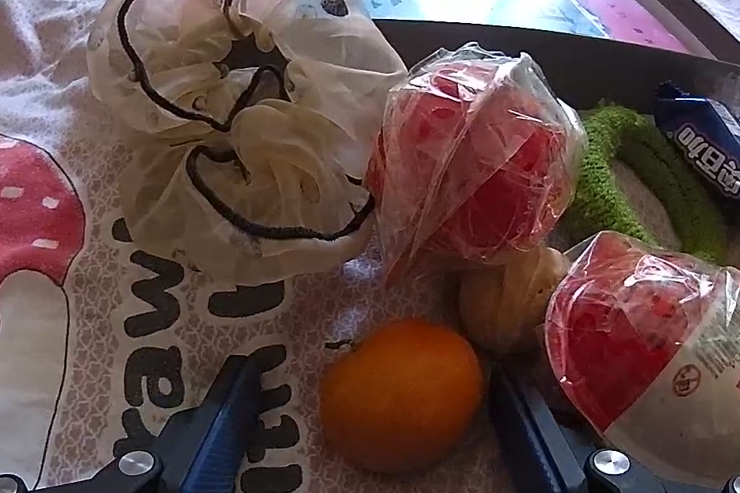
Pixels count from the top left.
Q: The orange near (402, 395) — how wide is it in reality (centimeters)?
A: 3.8 centimeters
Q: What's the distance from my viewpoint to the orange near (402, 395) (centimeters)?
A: 9.7 centimeters
